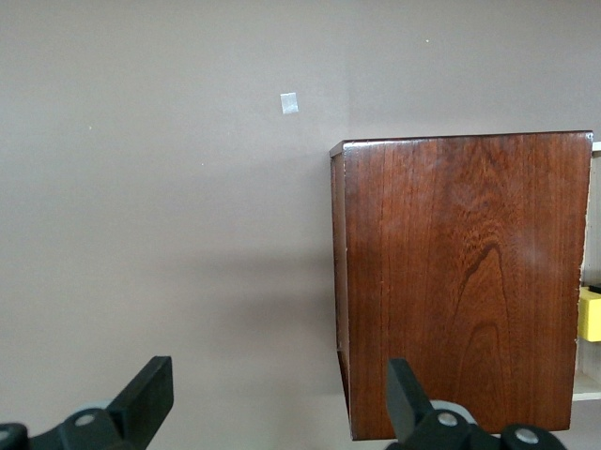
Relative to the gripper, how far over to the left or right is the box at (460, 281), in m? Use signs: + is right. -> +0.180
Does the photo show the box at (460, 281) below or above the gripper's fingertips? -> above
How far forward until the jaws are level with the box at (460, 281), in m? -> 0.228
